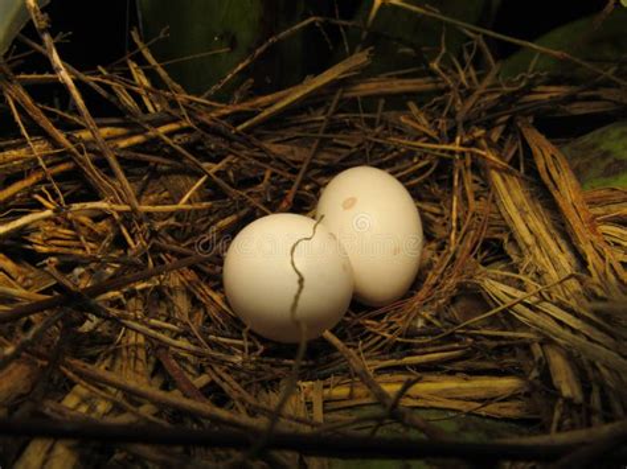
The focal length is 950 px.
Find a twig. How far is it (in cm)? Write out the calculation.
Pixel: (381, 391)
Edges: (323, 334), (445, 439)
Apparent size = √((445 - 323)² + (439 - 334)²) = 161 px
True size ≈ 2.9 cm
Distance from the camera = focal length · true size / apparent size = 950 · 2.9 / 161 = 17.1 cm
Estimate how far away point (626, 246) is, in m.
0.20
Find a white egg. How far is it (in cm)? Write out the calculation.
Pixel: (375, 231)
Edges: (352, 168), (397, 299)
Apparent size = √((397 - 352)² + (299 - 168)²) = 139 px
True size ≈ 2.9 cm
Distance from the camera = focal length · true size / apparent size = 950 · 2.9 / 139 = 19.8 cm
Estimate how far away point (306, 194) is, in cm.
22.8
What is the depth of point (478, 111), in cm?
23.2
